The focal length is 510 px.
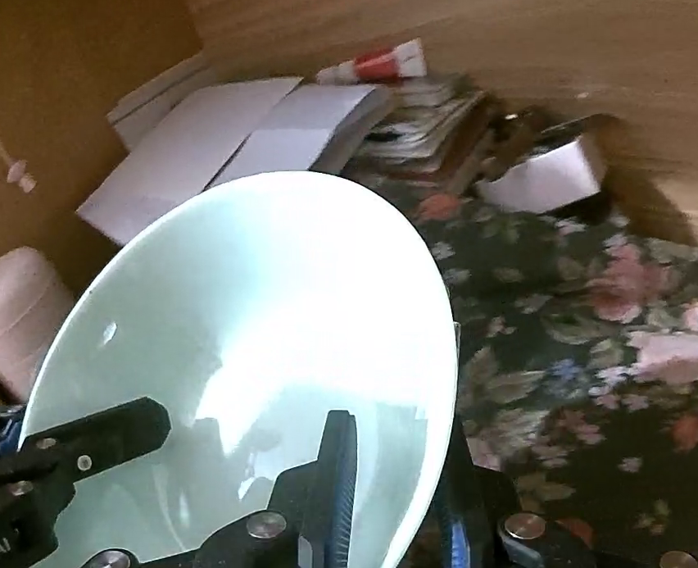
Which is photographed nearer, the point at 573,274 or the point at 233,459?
the point at 233,459

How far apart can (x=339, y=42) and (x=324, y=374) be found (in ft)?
1.005

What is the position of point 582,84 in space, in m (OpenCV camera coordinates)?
(0.150, -0.133, 0.288)

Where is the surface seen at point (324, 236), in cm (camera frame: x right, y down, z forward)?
(-0.7, -1.4, 14.8)

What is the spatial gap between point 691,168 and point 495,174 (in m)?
0.146

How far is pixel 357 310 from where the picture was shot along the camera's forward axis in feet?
0.483

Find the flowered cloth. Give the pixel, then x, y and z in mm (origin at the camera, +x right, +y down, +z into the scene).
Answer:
[688, 420], at (176, 70, 214)

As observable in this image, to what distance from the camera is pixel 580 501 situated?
20.5cm

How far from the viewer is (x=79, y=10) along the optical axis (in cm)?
32.7

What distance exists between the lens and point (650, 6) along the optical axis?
0.228 m

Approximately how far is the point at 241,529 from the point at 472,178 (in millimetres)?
244

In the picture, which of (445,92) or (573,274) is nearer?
(573,274)

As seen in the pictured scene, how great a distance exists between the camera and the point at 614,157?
1.007ft

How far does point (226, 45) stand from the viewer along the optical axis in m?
0.425

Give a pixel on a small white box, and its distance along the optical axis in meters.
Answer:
(545, 173), 0.271 meters

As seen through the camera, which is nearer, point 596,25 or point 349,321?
point 349,321

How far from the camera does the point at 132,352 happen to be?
167 mm

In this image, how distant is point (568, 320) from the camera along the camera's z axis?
29.3 cm

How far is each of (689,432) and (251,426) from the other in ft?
0.701
